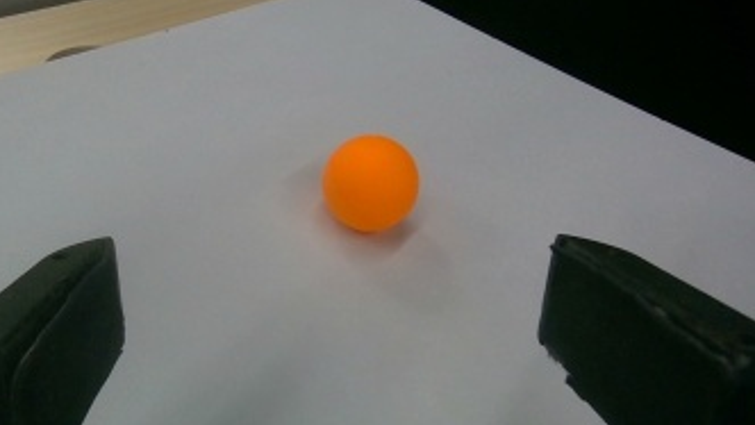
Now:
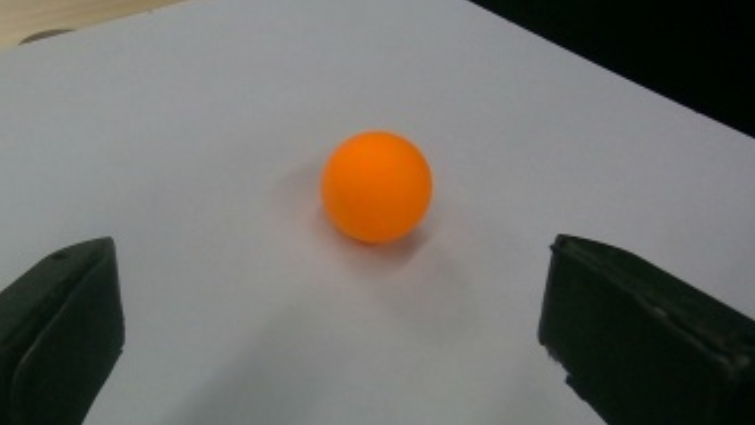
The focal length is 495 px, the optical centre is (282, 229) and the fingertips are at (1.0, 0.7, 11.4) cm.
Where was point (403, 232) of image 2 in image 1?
[395, 223]
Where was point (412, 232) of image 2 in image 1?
[403, 223]
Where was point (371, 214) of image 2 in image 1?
[366, 206]
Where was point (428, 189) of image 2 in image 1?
[416, 185]
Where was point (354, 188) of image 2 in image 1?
[352, 184]
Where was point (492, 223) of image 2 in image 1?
[476, 216]
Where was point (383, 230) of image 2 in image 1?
[377, 221]
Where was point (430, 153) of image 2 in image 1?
[418, 154]
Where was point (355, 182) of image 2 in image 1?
[353, 180]
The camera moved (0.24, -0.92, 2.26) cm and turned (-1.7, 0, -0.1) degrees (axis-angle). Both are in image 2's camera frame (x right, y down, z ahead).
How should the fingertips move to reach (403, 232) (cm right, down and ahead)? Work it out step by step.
Same point in image 1: (395, 223)
Lens distortion: small
Corrected for the turn = (395, 223) rotated by (1.7, 0, 0.1) degrees = (395, 208)
Shift in y = 208 − 232 = -24 px
Pixels from centre = 208 − 229 = -21 px
Depth = (focal length × move down − pixels from centre × move ahead) ÷ shift = (495 × (-0.92) − (-21) × 2.26) ÷ (-24) = (-455.4 − (-47.46)) ÷ (-24) = -407.94 ÷ (-24) = 17.0 cm
Right of the camera = (x − centre x) × depth ÷ focal length = (403 − 282) × 17.0 ÷ 495 = 4.2 cm
Down from the camera = (y − centre y) × depth ÷ focal length = (232 − 229) × 17.0 ÷ 495 = 0.1 cm
Offset = (right, down, depth) − fingertips = (4.2, 0.1, 17.0) − (1.0, 0.7, 11.4) = (3.2, -0.6, 5.6) cm
Between the fingers? no
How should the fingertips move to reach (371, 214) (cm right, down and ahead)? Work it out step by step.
Same point in image 1: (366, 206)
Lens distortion: small
Corrected for the turn = (366, 206) rotated by (1.7, 0, 0.1) degrees = (366, 191)
Shift in y = 191 − 214 = -23 px
Pixels from centre = 191 − 229 = -38 px
Depth = (focal length × move down − pixels from centre × move ahead) ÷ shift = (495 × (-0.92) − (-38) × 2.26) ÷ (-23) = (-455.4 − (-85.88)) ÷ (-23) = -369.52 ÷ (-23) = 16.1 cm
Right of the camera = (x − centre x) × depth ÷ focal length = (371 − 282) × 16.1 ÷ 495 = 2.9 cm
Down from the camera = (y − centre y) × depth ÷ focal length = (214 − 229) × 16.1 ÷ 495 = -0.5 cm
Offset = (right, down, depth) − fingertips = (2.9, -0.5, 16.1) − (1.0, 0.7, 11.4) = (1.9, -1.2, 4.7) cm
Between the fingers? no
